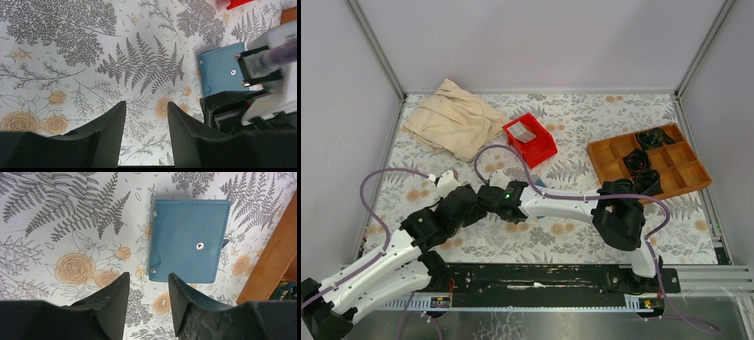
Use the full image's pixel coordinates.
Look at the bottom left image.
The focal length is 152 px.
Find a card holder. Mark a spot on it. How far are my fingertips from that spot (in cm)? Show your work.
Where the fingertips would meet: at (149, 276), depth ~ 14.9 cm
Card holder: at (189, 242), depth ~ 18.1 cm
Forward = object depth - fingertip depth = 18.1 - 14.9 = 3.2 cm
Right of the fingertips ~ 4.7 cm
Down from the fingertips ~ -3.6 cm
Total distance = sqrt(forward**2 + right**2 + down**2) = sqrt(3.2**2 + 4.7**2 + (-3.6)**2) = 6.7 cm
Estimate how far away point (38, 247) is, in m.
0.149
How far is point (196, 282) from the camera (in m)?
0.205
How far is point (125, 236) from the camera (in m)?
0.180
